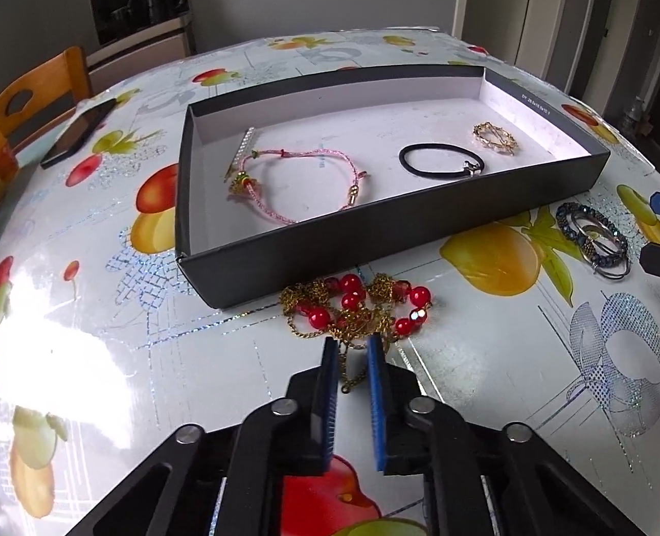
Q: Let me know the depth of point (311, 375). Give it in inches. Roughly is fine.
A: 4 in
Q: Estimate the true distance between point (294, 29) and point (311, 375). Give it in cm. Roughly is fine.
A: 147 cm
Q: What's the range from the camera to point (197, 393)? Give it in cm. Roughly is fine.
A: 12 cm
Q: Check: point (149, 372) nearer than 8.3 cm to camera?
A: No
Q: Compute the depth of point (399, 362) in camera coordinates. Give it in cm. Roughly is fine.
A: 13 cm
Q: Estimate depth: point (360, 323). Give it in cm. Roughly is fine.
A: 13 cm
